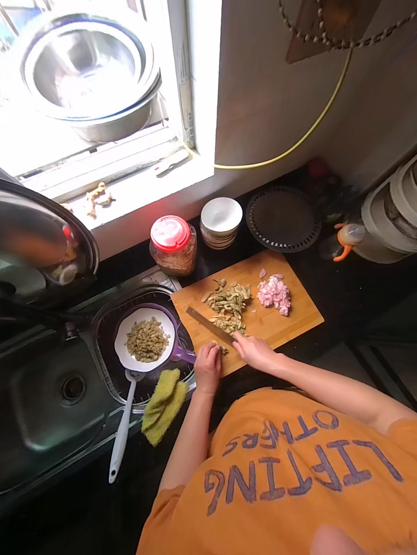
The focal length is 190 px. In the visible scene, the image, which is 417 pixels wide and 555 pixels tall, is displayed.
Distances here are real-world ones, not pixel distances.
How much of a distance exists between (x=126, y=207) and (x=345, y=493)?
22.77 inches

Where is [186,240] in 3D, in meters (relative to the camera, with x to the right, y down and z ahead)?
(-0.055, -0.094, 0.492)

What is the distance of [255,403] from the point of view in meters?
0.409

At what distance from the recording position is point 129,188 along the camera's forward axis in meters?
0.474

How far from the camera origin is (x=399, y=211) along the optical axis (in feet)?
1.736

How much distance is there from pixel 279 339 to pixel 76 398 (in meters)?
0.762

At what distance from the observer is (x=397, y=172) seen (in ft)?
1.677

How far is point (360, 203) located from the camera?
629mm

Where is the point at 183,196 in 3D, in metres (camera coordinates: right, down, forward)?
(-0.076, -0.243, 0.583)

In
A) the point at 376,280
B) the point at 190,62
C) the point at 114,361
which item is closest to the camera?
the point at 190,62

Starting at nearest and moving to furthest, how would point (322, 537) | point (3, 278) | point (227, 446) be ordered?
1. point (322, 537)
2. point (227, 446)
3. point (3, 278)

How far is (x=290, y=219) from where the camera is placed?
25.12 inches

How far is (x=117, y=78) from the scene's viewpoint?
0.549 meters

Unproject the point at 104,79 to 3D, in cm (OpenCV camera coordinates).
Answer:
(-28.9, -55.3, 54.4)

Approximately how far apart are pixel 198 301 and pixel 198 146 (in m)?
0.428

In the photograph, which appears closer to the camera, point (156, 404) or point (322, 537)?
point (322, 537)

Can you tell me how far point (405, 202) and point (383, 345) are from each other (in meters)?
1.137

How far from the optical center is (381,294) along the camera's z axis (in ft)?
3.413

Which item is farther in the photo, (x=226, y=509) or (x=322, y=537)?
(x=226, y=509)

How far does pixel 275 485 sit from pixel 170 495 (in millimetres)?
194

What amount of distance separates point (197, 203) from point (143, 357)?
1.669 feet

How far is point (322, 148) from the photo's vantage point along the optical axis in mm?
624
